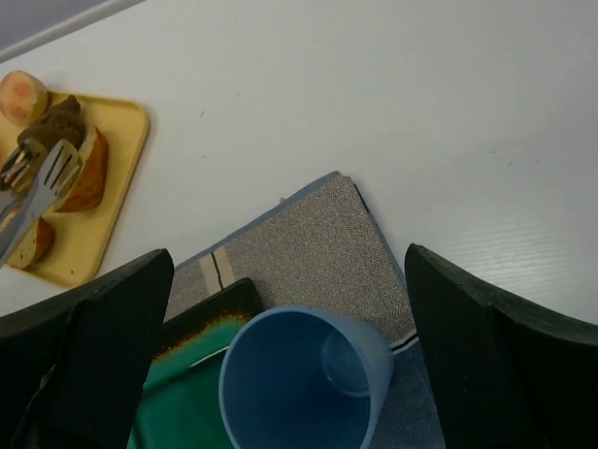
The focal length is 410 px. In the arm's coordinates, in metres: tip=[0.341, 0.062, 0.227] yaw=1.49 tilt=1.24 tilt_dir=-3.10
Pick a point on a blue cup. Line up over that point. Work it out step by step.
Blue cup: at (300, 377)
Spot straight below the gripper: (379, 306)
Error right in the picture ≈ -0.054 m
Error up in the picture ≈ -0.050 m
Picture right, in the arm's axes = (cos(yaw), sin(yaw)) = (cos(1.49), sin(1.49)) = (0.081, 0.997)
Picture up, in the arm's axes = (-sin(yaw), cos(yaw)) = (-0.997, 0.081)
Move = error right × picture right + error up × picture up = -0.054 × (0.081, 0.997) + (-0.050) × (-0.997, 0.081) = (0.045, -0.058) m
New position = tip + move = (0.341, 0.062) + (0.045, -0.058) = (0.386, 0.004) m
Length of the move = √(0.045² + (-0.058)²) = 0.073 m
Lined up before moving (within 0.02 m)? 0.073 ≥ 0.02, so no
